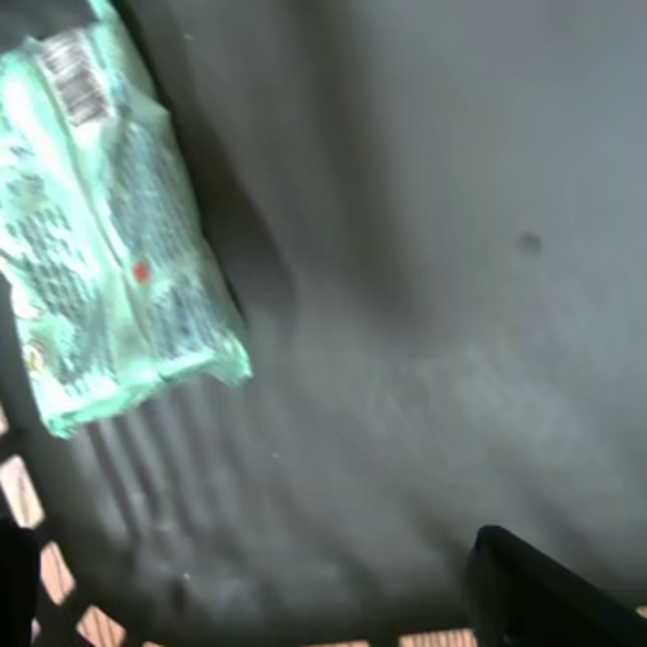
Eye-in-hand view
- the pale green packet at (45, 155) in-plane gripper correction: 0.058 m left / 0.042 m up
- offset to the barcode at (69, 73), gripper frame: 0.049 m left / 0.064 m up / 0.117 m forward
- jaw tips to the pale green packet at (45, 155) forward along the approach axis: 0.114 m
